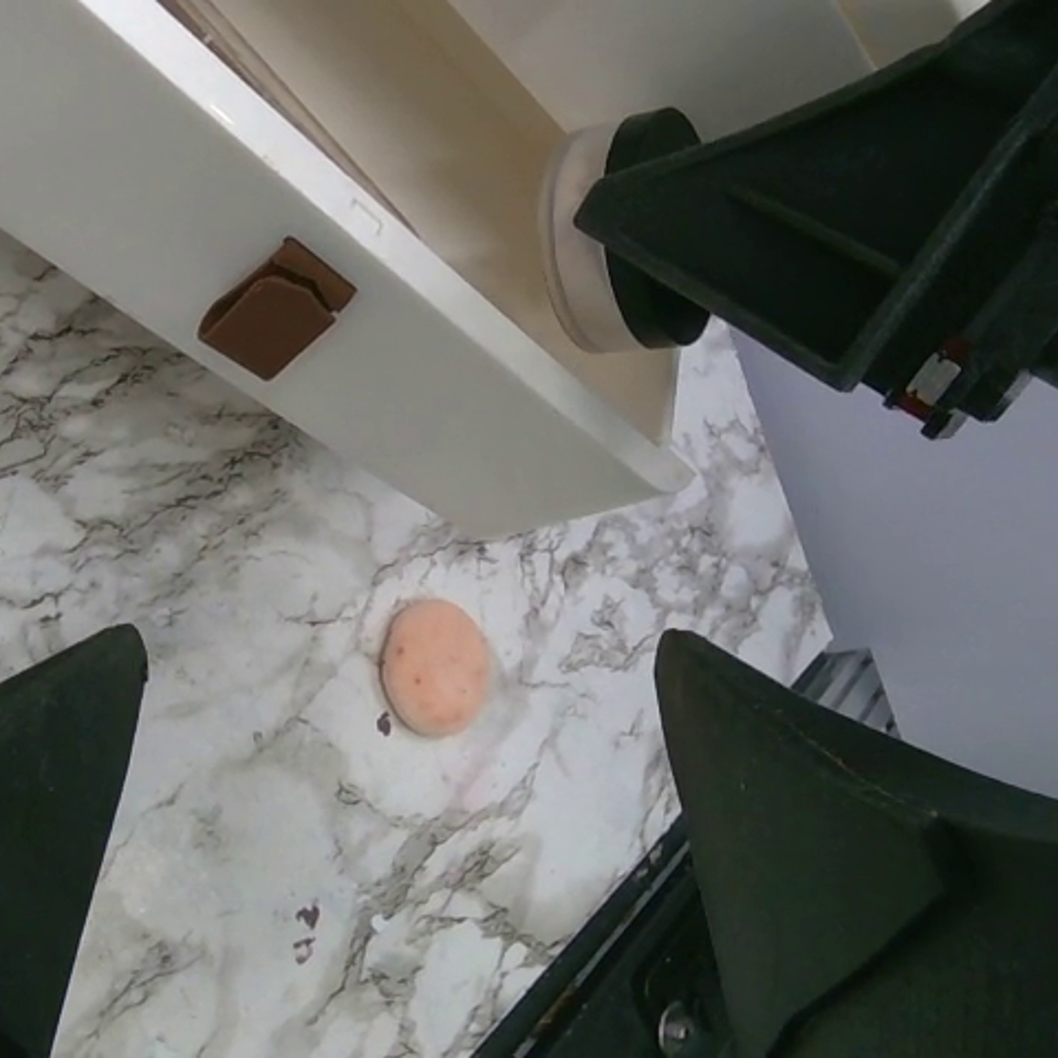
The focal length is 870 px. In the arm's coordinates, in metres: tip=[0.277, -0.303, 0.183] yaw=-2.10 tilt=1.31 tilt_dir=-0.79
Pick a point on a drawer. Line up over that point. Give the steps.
Drawer: pixel (148, 142)
Spot straight below the gripper: (33, 732)
Gap right in the image ≈ -0.043 m, after correcting for the viewing angle (in raw pixels, the point is right of the landing spot)
Gap up in the image ≈ 0.103 m
Image right, in the arm's axes = (cos(yaw), sin(yaw)) = (cos(-2.10), sin(-2.10)) = (-0.505, -0.863)
Image up, in the arm's axes = (-sin(yaw), cos(yaw)) = (0.863, -0.505)
Move = gap right × image right + gap up × image up = -0.043 × (-0.505, -0.863) + 0.103 × (0.863, -0.505) = (0.111, -0.015) m
Goal = tip + move = (0.277, -0.303) + (0.111, -0.015) = (0.388, -0.318) m
Length of the move = √(0.111² + (-0.015)²) = 0.112 m
Already lined up (within 0.02 m)? 0.112 ≥ 0.02, so no
